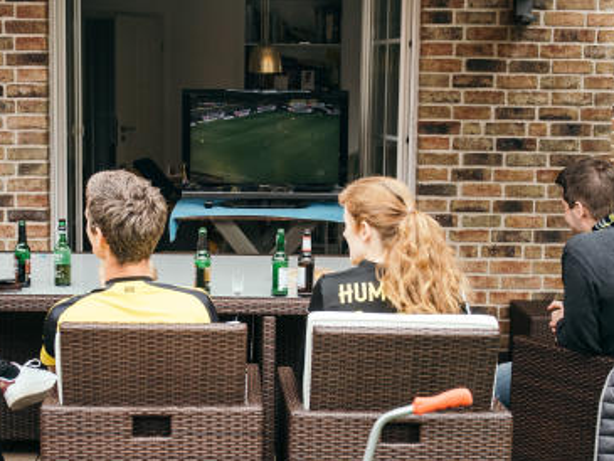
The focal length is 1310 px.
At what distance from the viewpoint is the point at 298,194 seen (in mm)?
8320

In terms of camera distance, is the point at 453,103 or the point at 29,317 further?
the point at 453,103

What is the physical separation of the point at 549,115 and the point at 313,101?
2.25 metres

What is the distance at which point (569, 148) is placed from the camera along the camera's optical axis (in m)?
6.58

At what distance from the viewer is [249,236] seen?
8.52 meters

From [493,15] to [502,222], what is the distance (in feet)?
3.30

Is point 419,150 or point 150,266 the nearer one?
point 150,266

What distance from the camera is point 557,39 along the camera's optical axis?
651cm

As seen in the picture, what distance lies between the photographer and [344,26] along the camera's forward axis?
11.9 metres

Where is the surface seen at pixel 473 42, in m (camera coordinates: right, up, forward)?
(0.80, 0.90, 6.46)

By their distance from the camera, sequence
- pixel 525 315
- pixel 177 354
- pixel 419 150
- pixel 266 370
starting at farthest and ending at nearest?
pixel 419 150, pixel 525 315, pixel 266 370, pixel 177 354

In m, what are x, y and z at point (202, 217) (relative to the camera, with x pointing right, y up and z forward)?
(-0.64, 0.08, 7.98)

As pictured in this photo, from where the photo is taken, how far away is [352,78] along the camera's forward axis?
11.7 metres

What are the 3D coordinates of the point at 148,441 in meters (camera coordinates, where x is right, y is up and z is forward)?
(-0.42, -0.57, 3.46)

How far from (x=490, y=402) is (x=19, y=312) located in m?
2.13

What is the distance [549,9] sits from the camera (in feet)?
21.3

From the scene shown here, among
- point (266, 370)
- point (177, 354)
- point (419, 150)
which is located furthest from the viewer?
point (419, 150)

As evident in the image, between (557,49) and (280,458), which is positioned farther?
(557,49)

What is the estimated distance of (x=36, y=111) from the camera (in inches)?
249

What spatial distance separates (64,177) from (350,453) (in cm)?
343

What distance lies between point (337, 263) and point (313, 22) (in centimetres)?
665

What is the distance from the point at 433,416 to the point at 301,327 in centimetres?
183

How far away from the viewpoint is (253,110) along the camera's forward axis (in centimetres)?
851
